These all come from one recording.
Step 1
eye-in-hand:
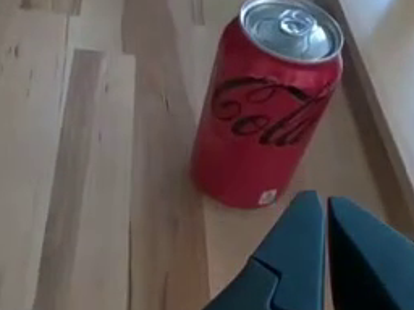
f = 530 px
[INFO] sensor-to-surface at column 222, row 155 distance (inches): 12
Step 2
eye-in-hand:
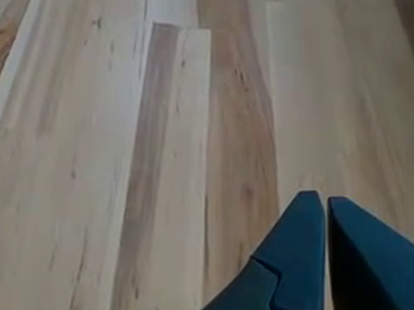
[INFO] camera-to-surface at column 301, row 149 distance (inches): 13
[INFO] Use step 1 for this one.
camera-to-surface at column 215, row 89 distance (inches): 11
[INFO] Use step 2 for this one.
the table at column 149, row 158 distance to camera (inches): 13
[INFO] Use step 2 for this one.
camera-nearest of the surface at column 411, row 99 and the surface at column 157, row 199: surface at column 157, row 199
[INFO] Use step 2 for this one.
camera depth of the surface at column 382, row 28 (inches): 17
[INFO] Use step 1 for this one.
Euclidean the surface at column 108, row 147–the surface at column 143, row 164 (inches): 1
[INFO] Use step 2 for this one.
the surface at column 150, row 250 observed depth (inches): 11
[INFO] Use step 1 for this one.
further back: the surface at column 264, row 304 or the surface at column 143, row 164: surface at column 143, row 164
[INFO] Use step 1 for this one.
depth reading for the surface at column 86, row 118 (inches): 14
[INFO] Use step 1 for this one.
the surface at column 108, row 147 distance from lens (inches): 14
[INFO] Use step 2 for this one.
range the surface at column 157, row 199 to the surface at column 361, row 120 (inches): 6
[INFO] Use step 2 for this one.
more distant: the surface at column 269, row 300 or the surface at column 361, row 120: surface at column 361, row 120
